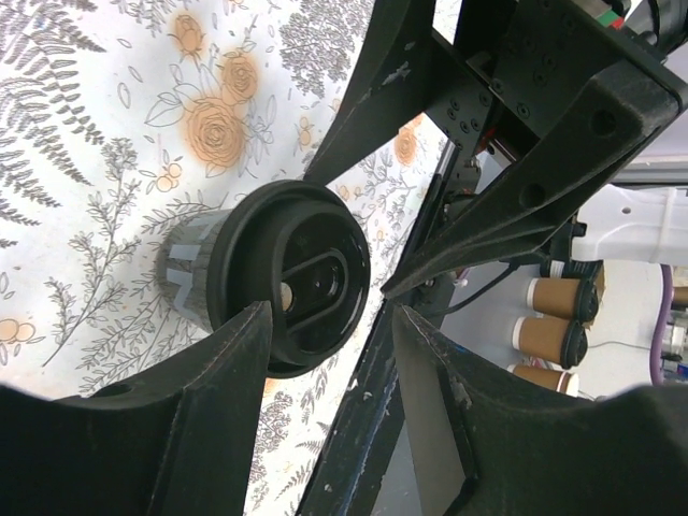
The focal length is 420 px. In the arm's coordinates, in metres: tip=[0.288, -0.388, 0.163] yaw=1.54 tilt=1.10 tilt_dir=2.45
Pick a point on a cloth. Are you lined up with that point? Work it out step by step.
Cloth: at (148, 112)
Where the gripper would land, going straight down: (145, 277)
Gap right in the picture ≈ 0.003 m
Gap up in the picture ≈ 0.092 m
Picture right, in the arm's axes = (cos(yaw), sin(yaw)) = (cos(1.54), sin(1.54)) = (0.031, 1.000)
Picture up, in the arm's axes = (-sin(yaw), cos(yaw)) = (-1.000, 0.031)
Move = gap right × picture right + gap up × picture up = 0.003 × (0.031, 1.000) + 0.092 × (-1.000, 0.031) = (-0.092, 0.006) m
New position = tip + move = (0.288, -0.388) + (-0.092, 0.006) = (0.196, -0.382) m
Length of the move = √((-0.092)² + 0.006²) = 0.092 m
Lined up (within 0.02 m)? 0.092 ≥ 0.02, so no
